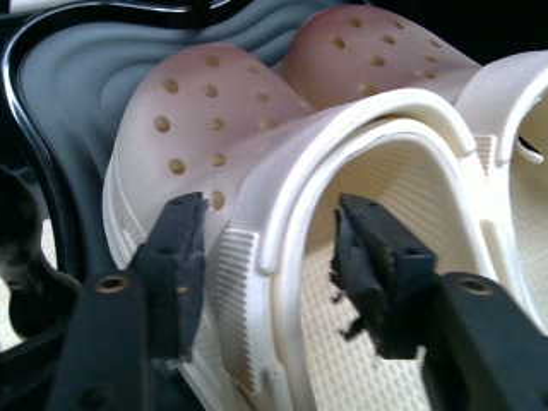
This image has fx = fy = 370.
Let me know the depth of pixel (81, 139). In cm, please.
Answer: 20.8 centimetres
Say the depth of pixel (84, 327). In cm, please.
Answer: 5.4 centimetres
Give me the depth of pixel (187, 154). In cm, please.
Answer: 15.5 centimetres
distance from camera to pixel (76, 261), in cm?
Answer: 17.6 centimetres
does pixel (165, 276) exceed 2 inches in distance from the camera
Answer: Yes
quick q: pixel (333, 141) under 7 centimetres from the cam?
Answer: No
